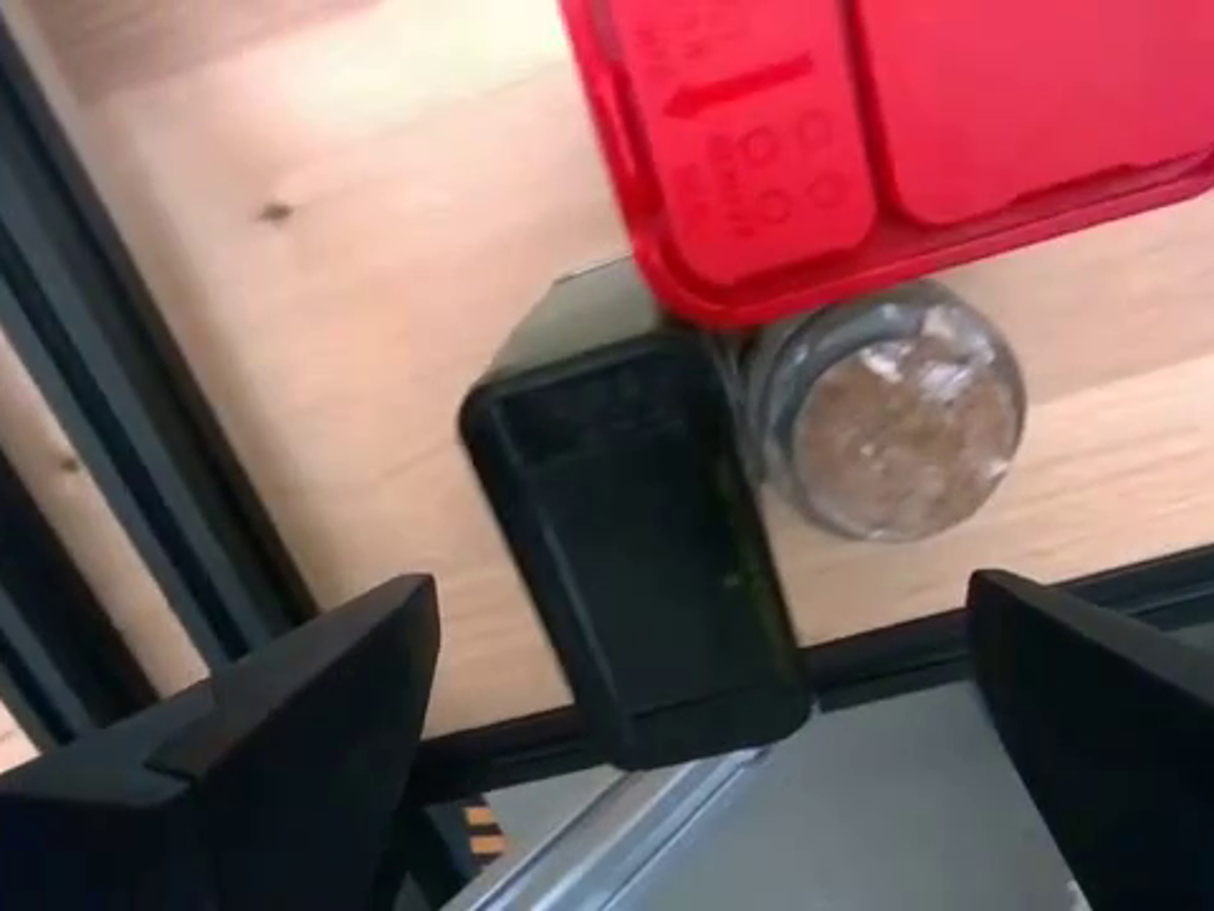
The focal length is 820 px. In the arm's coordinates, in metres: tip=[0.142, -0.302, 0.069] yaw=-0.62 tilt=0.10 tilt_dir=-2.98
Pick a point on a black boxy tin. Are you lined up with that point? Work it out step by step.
Black boxy tin: at (633, 545)
Spot straight below the gripper: (694, 606)
Offset right in the picture ≈ -0.009 m
Offset up in the picture ≈ 0.009 m
Picture right, in the arm's axes = (cos(yaw), sin(yaw)) = (cos(-0.62), sin(-0.62)) = (0.814, -0.581)
Picture up, in the arm's axes = (-sin(yaw), cos(yaw)) = (0.581, 0.814)
Move = offset right × picture right + offset up × picture up = -0.009 × (0.814, -0.581) + 0.009 × (0.581, 0.814) = (-0.002, 0.013) m
New position = tip + move = (0.142, -0.302) + (-0.002, 0.013) = (0.140, -0.289) m
Distance to move = √((-0.002)² + 0.013²) = 0.013 m
Lined up (within 0.02 m)? 0.013 < 0.02, so yes
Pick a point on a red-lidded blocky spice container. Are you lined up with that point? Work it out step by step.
Red-lidded blocky spice container: at (929, 127)
Spot straight below the gripper: (694, 606)
Offset right in the picture ≈ 0.021 m
Offset up in the picture ≈ 0.060 m
Picture right, in the arm's axes = (cos(yaw), sin(yaw)) = (cos(-0.62), sin(-0.62)) = (0.814, -0.581)
Picture up, in the arm's axes = (-sin(yaw), cos(yaw)) = (0.581, 0.814)
Move = offset right × picture right + offset up × picture up = 0.021 × (0.814, -0.581) + 0.060 × (0.581, 0.814) = (0.052, 0.037) m
New position = tip + move = (0.142, -0.302) + (0.052, 0.037) = (0.194, -0.265) m
Distance to move = √(0.052² + 0.037²) = 0.064 m
Lined up (within 0.02 m)? 0.064 ≥ 0.02, so no
